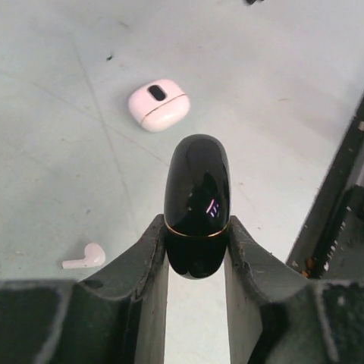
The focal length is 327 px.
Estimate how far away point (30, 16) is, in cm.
32.4
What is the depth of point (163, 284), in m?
0.106
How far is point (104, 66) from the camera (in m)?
0.323
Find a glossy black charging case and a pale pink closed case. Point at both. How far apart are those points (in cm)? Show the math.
Glossy black charging case: pixel (196, 198), depth ≈ 10.7 cm
Pale pink closed case: pixel (158, 104), depth ≈ 29.3 cm
Offset across the image ≈ 8.5 cm
Depth offset = 29.3 − 10.7 = 18.6 cm
Total distance = √(offset across the image² + depth offset²) = √(8.5² + 18.6²) = 20.5 cm
